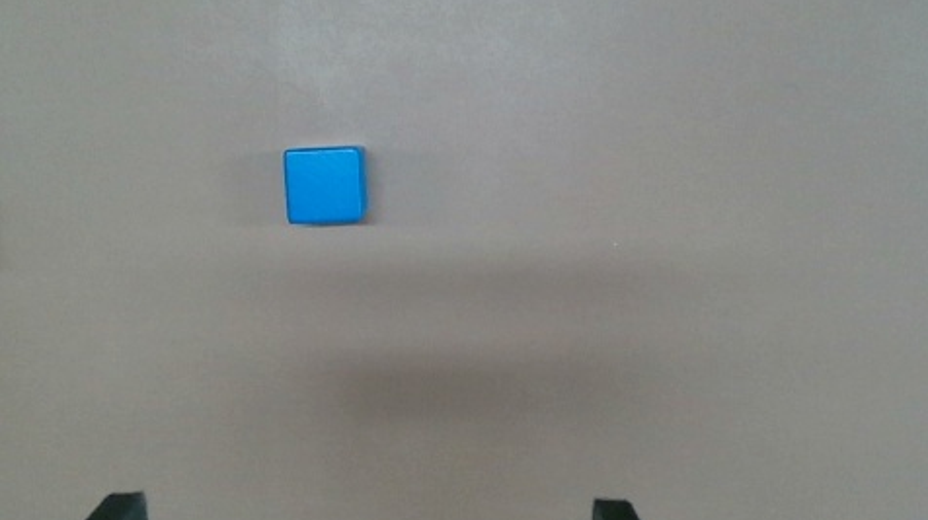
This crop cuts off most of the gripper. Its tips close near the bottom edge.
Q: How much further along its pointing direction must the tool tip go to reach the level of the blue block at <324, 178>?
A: About 35.2cm
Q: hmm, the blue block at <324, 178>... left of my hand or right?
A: Left
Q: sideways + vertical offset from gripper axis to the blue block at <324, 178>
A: Left by 5.4cm and up by 6.1cm
